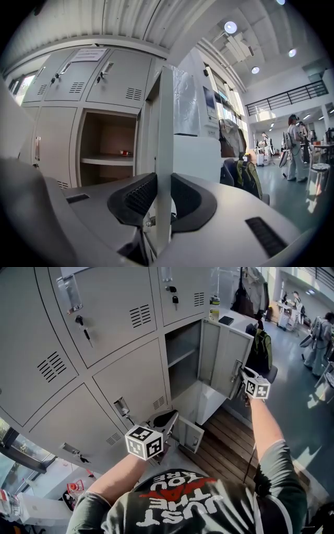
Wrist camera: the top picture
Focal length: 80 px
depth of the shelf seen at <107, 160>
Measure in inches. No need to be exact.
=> 12 in
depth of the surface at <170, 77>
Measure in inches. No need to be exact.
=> 5 in
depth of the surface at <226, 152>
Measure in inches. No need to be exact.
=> 50 in
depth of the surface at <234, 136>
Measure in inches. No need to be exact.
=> 57 in
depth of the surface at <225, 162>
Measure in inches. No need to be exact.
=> 25 in
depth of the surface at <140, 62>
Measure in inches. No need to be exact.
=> 15 in
